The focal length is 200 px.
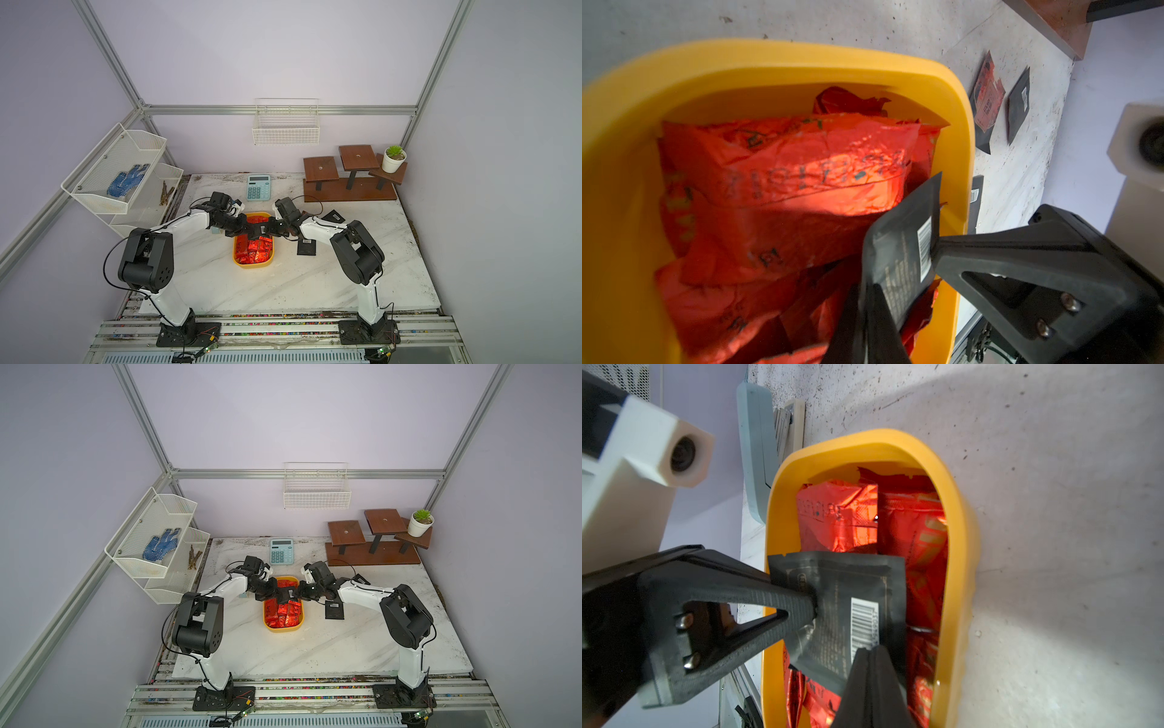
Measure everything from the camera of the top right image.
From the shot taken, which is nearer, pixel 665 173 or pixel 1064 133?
pixel 665 173

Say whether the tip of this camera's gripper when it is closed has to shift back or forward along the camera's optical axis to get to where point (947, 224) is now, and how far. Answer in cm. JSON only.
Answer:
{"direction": "forward", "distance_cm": 5.2}

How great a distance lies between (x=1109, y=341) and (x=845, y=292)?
12.7 centimetres

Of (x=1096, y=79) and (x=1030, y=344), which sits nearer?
(x=1030, y=344)

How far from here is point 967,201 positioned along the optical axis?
0.136 m

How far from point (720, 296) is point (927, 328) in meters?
0.175

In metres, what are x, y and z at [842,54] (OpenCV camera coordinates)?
(-0.008, -0.035, 0.061)

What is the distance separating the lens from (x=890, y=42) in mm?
151

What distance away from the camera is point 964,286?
0.391 ft

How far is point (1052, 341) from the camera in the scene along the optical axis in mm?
105

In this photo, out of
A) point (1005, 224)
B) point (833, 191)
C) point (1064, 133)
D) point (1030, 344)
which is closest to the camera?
point (833, 191)

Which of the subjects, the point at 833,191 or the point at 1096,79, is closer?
the point at 833,191

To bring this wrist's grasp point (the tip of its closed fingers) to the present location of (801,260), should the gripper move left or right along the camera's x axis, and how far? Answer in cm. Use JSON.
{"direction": "left", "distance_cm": 2.5}

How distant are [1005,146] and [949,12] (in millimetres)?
238

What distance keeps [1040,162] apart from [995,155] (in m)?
0.301

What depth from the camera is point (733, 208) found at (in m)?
0.062

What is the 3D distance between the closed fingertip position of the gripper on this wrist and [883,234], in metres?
0.030

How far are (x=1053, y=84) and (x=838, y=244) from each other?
587mm

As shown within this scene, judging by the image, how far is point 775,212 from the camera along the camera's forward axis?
0.067m

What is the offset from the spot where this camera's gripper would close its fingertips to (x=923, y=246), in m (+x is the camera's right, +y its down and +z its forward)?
(0.030, -0.016, 0.018)

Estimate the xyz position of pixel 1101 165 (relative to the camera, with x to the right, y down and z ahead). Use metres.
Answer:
(0.595, -0.032, 0.521)

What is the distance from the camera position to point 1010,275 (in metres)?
0.106

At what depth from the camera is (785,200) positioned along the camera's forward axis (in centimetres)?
6.7

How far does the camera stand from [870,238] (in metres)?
0.082

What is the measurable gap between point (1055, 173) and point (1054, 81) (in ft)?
0.909

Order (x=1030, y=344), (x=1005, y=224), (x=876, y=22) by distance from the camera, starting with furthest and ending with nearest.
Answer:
1. (x=1005, y=224)
2. (x=876, y=22)
3. (x=1030, y=344)

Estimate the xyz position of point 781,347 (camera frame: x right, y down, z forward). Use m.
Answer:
(-0.036, 0.065, 0.084)
